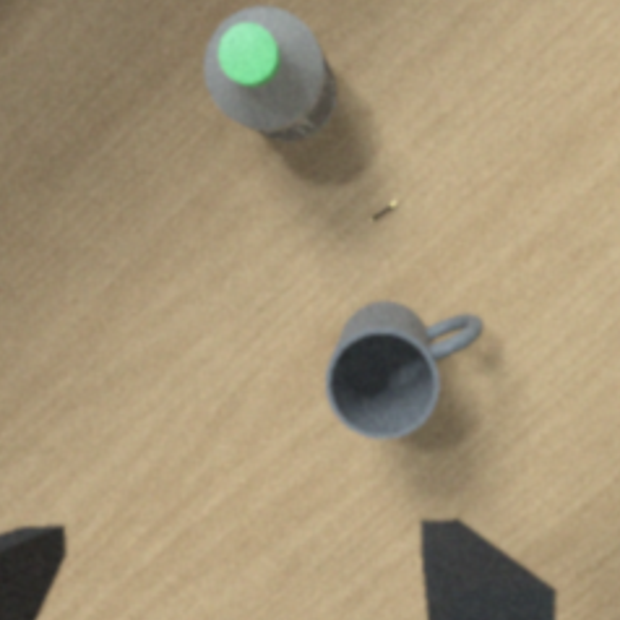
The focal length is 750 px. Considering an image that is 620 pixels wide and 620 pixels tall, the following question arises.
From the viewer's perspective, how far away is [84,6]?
0.539 meters

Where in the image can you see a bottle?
(269, 74)

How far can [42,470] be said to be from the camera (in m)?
0.597

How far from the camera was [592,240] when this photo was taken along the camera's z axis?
52.1cm

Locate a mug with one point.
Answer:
[392, 368]

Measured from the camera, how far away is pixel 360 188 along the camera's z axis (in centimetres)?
53.5

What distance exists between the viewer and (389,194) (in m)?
0.533

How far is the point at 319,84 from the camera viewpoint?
42.6 centimetres

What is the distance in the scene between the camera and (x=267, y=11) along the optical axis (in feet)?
1.375
